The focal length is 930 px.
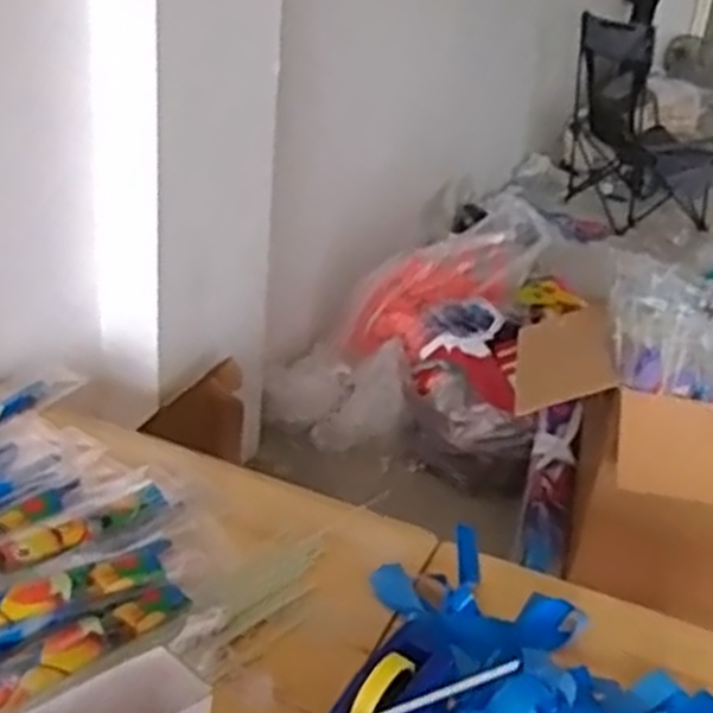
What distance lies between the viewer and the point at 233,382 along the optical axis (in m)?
2.223

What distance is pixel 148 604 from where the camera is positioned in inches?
42.49

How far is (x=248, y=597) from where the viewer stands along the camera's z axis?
1.121 metres

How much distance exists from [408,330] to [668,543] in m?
1.227

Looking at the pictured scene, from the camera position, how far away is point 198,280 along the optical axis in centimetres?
218.2

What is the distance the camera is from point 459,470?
2634mm

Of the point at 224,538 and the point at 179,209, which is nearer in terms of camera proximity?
the point at 224,538

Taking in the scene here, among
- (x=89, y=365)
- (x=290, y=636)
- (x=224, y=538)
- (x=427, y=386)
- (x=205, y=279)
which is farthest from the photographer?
(x=427, y=386)

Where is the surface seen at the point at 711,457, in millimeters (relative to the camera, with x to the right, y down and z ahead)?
(697, 199, 1854)

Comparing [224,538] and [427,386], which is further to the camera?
[427,386]

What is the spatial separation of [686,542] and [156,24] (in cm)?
149.5

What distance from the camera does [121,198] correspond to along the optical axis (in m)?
2.053

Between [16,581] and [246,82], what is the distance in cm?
149.7

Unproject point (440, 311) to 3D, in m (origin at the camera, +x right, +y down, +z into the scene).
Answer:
(0.226, -0.120, 2.524)

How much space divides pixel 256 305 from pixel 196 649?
153.7 cm

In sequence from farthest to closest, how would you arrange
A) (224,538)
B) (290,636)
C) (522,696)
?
(224,538), (290,636), (522,696)

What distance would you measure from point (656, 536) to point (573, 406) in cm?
44.2

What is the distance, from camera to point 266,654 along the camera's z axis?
3.427ft

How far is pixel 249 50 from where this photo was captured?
2223 mm

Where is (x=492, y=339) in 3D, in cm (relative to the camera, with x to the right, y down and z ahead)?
(38.3, -4.6, 264.4)

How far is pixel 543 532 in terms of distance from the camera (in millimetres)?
2259

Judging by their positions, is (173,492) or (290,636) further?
(173,492)

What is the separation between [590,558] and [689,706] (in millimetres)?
1034
